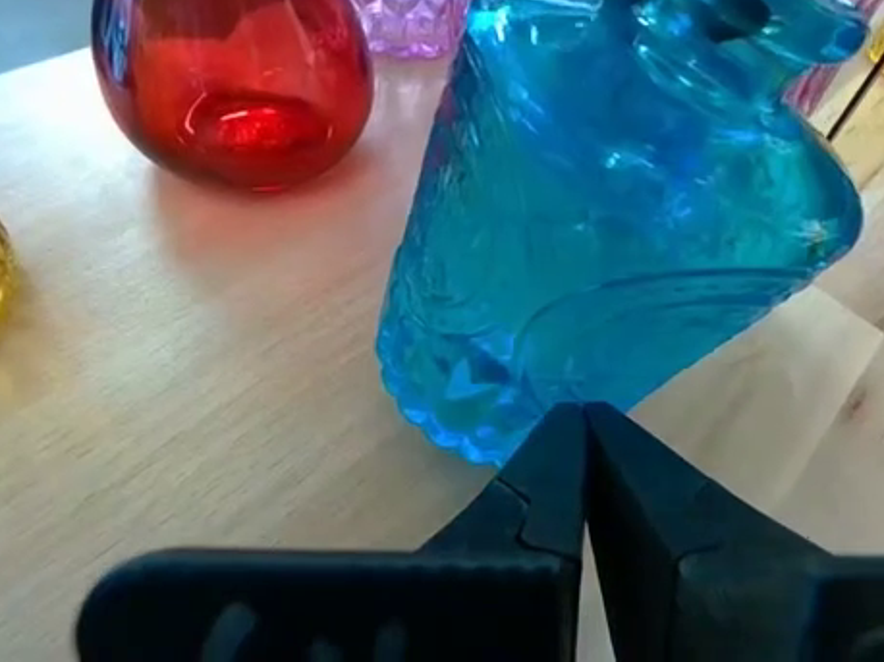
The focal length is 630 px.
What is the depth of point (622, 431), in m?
0.091
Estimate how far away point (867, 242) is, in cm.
28.3
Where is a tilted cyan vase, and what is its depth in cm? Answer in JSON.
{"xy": [616, 219], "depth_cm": 8.8}
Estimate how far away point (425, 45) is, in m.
0.210
